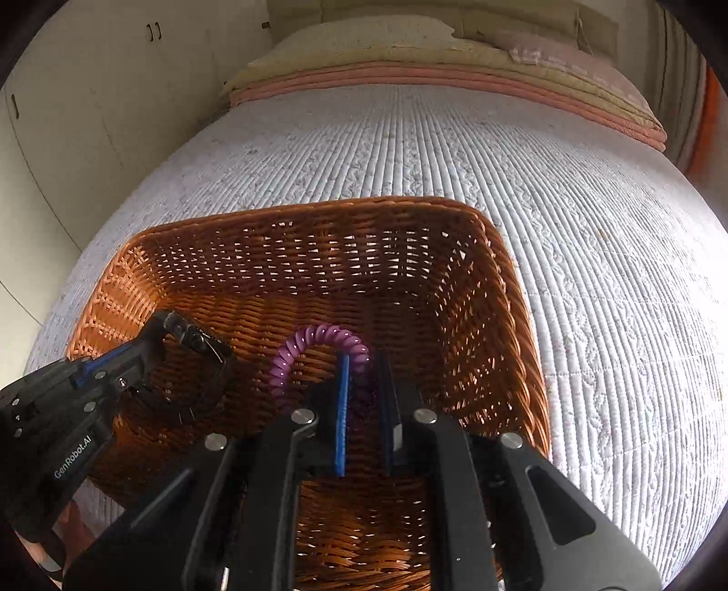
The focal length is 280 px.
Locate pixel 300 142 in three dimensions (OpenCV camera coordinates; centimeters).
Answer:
(-10.0, -24.6, 39.5)

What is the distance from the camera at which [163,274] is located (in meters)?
0.198

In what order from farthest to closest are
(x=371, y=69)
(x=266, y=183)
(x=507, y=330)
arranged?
(x=371, y=69), (x=266, y=183), (x=507, y=330)

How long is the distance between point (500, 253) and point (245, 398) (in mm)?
160

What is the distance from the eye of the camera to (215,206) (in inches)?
11.88

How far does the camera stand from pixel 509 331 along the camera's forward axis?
0.102 metres

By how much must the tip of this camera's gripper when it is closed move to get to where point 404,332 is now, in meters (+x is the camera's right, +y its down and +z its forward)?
(0.024, -0.015, 0.038)

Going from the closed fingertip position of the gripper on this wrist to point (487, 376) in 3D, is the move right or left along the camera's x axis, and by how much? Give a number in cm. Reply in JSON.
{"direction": "right", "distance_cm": 5.2}

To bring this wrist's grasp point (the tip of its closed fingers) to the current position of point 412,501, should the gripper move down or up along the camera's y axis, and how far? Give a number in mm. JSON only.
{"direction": "down", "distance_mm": 62}

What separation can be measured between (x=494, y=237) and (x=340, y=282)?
9.9 centimetres

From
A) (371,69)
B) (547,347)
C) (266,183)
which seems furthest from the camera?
(371,69)

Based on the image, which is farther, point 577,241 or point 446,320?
point 577,241

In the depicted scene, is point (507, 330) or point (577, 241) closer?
point (507, 330)

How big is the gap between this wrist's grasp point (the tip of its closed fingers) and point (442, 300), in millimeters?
68

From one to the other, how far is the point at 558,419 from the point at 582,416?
0.021m

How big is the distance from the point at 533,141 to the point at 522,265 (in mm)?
345

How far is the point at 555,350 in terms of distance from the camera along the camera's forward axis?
157 mm

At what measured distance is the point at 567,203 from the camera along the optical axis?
0.255m

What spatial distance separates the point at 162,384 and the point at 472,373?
197 millimetres

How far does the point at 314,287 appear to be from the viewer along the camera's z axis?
0.186 meters

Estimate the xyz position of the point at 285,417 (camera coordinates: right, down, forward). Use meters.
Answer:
(-0.024, 0.037, 0.078)

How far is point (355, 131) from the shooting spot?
402 mm

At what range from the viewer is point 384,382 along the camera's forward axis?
0.097 m

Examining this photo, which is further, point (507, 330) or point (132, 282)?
point (132, 282)

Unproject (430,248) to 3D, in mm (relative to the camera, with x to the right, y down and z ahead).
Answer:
(40, -28, 163)

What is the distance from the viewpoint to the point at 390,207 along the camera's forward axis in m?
0.156

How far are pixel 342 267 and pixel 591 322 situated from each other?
0.195 metres
